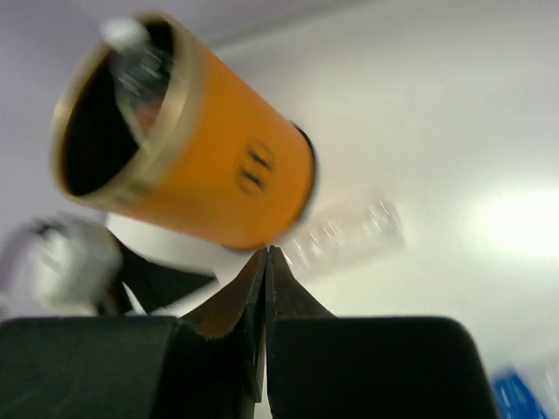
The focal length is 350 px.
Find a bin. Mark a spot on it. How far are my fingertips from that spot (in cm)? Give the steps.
Where the fingertips would meet: at (269, 256), depth ≈ 14.9 cm
Bin: at (219, 167), depth ≈ 36.5 cm
Forward = object depth − fingertip depth = 36.5 − 14.9 = 21.6 cm
Right of the fingertips ≈ -6.0 cm
Down from the fingertips ≈ -6.7 cm
Total distance = √(forward² + right² + down²) = √(21.6² + (-6.0)² + (-6.7)²) = 23.4 cm
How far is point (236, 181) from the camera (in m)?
0.392
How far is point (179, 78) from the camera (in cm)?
30.9
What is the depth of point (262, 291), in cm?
9.8
